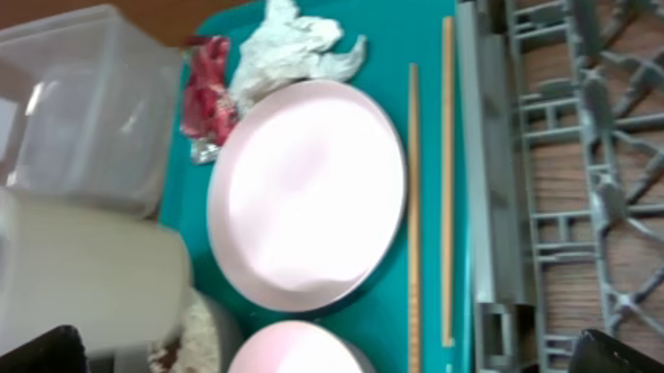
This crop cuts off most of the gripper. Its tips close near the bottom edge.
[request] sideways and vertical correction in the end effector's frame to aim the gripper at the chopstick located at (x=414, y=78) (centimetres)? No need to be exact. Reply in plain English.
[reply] To line the gripper up with the chopstick located at (x=414, y=78) in its own frame, it should move 7 cm to the right and 3 cm down.
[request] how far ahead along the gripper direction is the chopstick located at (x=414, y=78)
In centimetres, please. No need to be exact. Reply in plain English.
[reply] Only counting the approach direction, the chopstick located at (x=414, y=78) is forward of the fingertip plane by 31 cm.
